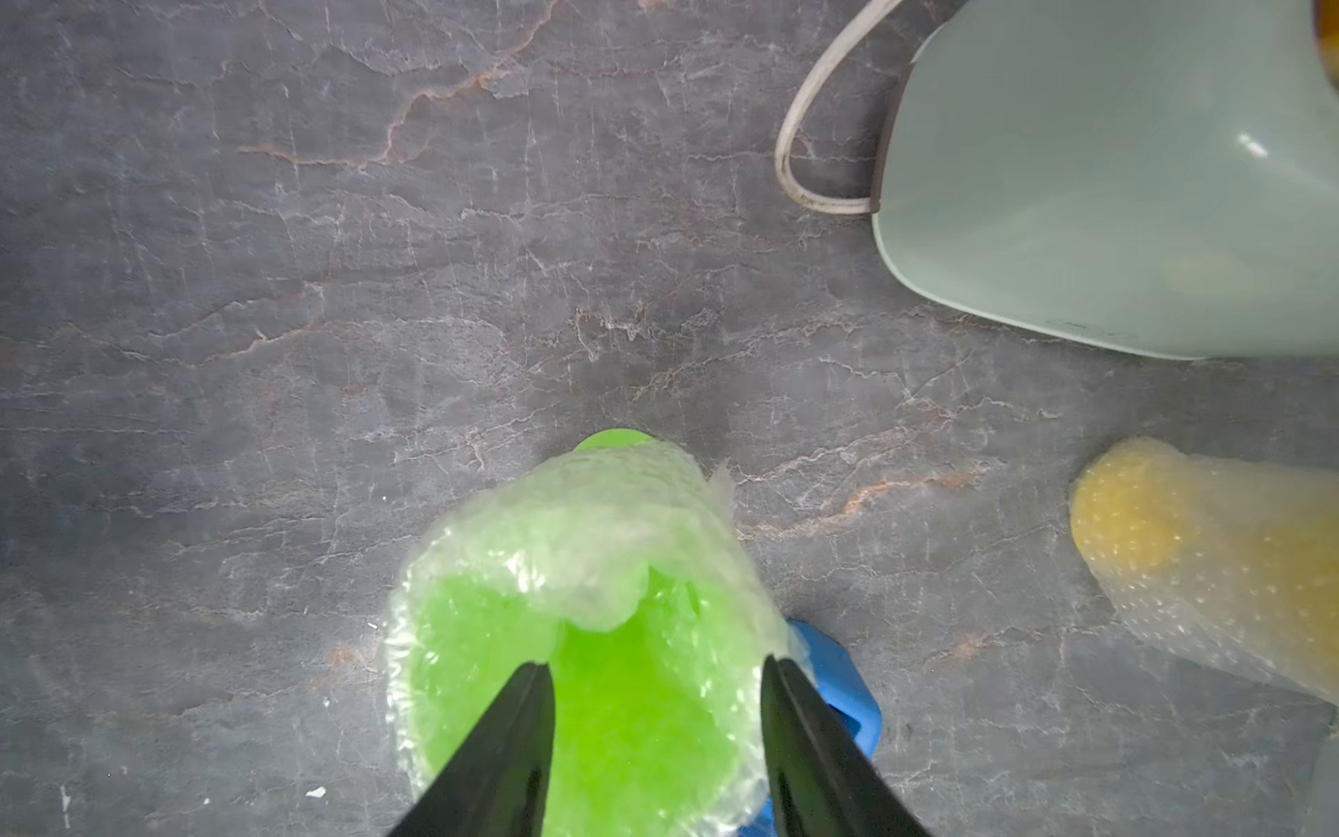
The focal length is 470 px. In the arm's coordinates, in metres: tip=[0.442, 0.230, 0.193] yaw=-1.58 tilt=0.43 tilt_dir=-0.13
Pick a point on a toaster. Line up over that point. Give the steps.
Toaster: pixel (1086, 182)
Where the gripper would land: (642, 496)
Offset right in the picture ≈ 0.144 m
Offset up in the picture ≈ 0.121 m
Picture right, in the arm's axes = (cos(yaw), sin(yaw)) = (cos(-1.58), sin(-1.58)) = (-0.009, -1.000)
Picture up, in the arm's axes = (-sin(yaw), cos(yaw)) = (1.000, -0.009)
Move = offset right × picture right + offset up × picture up = 0.144 × (-0.009, -1.000) + 0.121 × (1.000, -0.009) = (0.120, -0.145) m
New position = tip + move = (0.442, 0.230) + (0.120, -0.145) = (0.562, 0.085) m
Length of the move = √(0.120² + (-0.145)²) = 0.188 m
Lined up already (within 0.02 m)? 0.188 ≥ 0.02, so no
